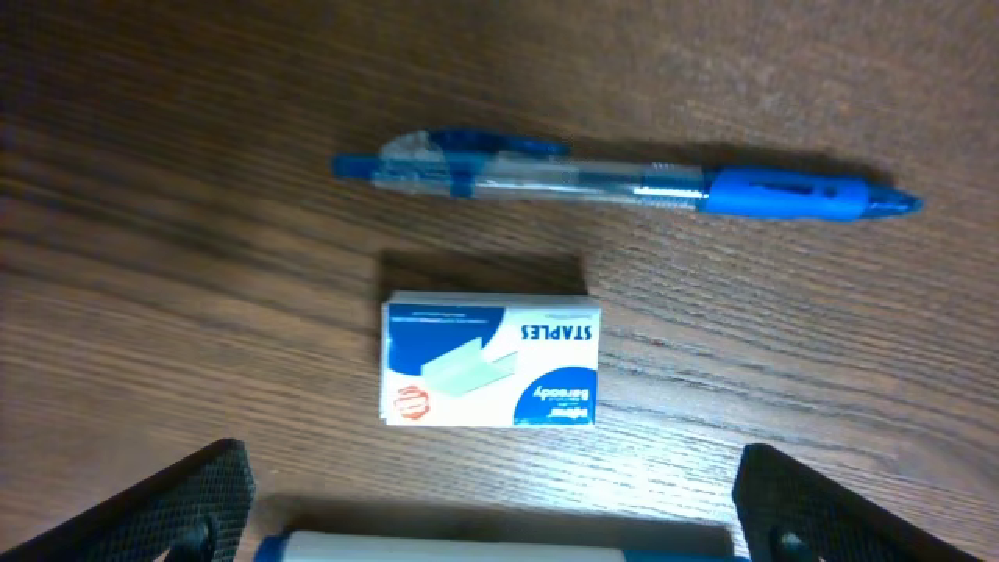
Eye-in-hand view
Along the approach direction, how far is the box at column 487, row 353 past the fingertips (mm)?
Roughly 31 mm.
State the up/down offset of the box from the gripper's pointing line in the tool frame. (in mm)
Up by 4 mm.
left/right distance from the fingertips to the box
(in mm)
Left by 2 mm.
